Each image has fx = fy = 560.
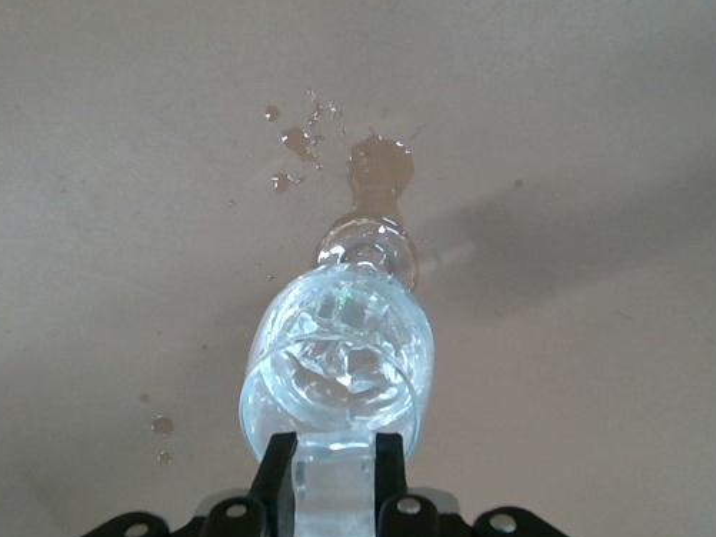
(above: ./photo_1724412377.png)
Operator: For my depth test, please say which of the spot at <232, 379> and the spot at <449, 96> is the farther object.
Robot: The spot at <232, 379>.
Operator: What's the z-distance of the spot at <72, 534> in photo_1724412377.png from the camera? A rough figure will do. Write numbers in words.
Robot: Four hundred sixty-eight millimetres.
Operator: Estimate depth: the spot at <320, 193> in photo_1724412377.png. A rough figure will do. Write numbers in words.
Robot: Three hundred seventy-one millimetres.
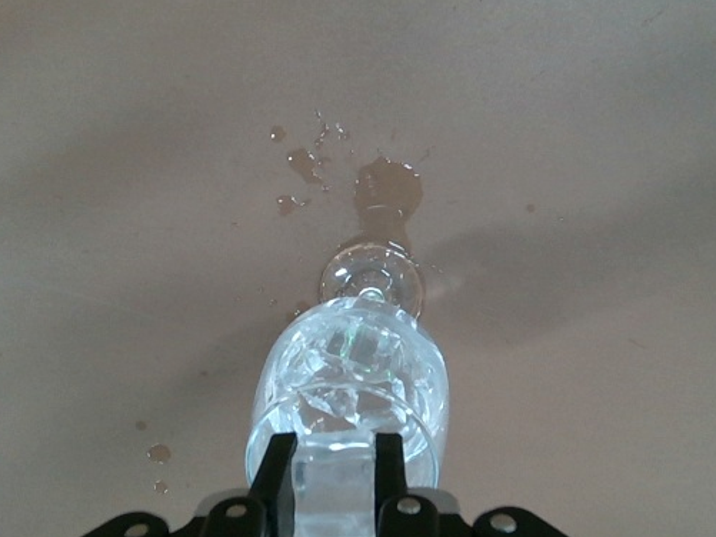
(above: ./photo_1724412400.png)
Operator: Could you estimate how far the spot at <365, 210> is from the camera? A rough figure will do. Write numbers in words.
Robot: Three hundred fifty-seven millimetres.
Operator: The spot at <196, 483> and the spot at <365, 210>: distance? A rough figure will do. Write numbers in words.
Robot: Two hundred forty-five millimetres.
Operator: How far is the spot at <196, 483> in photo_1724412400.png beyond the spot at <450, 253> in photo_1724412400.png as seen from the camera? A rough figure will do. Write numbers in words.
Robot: Sixty-one millimetres.
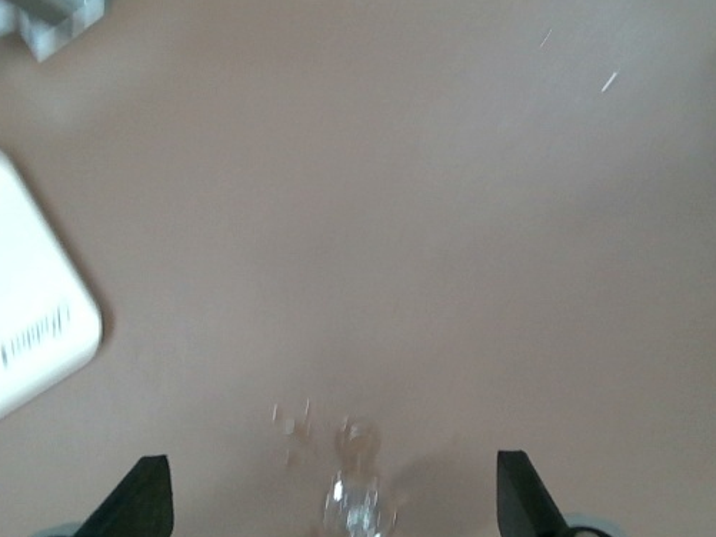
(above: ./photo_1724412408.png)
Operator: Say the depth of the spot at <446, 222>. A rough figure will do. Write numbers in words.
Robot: Four hundred ninety-four millimetres.
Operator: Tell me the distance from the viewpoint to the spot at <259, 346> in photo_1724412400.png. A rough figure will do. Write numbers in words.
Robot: Three hundred eighty-seven millimetres.
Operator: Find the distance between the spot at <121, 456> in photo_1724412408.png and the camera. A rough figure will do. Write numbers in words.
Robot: Five hundred forty-three millimetres.
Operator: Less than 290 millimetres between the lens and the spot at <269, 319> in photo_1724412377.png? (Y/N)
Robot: Y.
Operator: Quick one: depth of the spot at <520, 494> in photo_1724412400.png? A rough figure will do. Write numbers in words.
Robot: Four hundred two millimetres.
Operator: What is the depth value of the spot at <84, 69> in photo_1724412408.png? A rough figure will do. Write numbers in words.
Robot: Five hundred nineteen millimetres.
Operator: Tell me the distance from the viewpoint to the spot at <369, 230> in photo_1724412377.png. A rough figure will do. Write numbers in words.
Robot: Three hundred seventy-five millimetres.
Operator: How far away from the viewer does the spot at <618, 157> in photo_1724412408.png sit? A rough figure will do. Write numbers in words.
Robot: Four hundred seventy-four millimetres.
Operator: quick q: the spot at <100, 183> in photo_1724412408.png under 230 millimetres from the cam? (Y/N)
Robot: N.
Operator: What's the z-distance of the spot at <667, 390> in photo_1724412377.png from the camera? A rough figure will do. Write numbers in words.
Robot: Three hundred eighty-eight millimetres.
